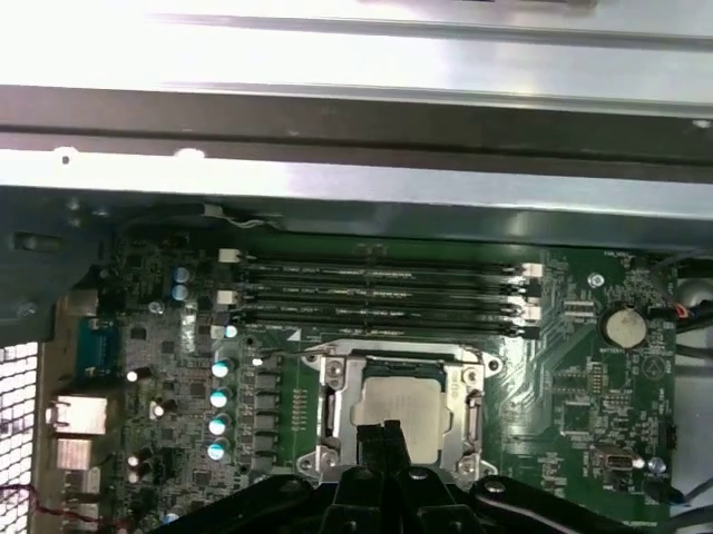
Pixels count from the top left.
Prompt: Distance from the round coin battery at pixel (624, 325) to the cpu cover at pixel (335, 392) (m)?
Response: approximately 0.151m

Prompt: what is distance of the cpu cover at pixel (335, 392) to the camera
In m, please.
Response: approximately 0.224m

Prompt: dist the surface at (105, 422) to the surface at (568, 247) (m)?
Response: approximately 0.239m

Prompt: Which of the two, the surface at (78, 25) or the surface at (105, 422), is further from the camera?
Response: the surface at (78, 25)

Prompt: Give me the depth of the round coin battery at pixel (624, 325). In m, please.
Response: approximately 0.223m

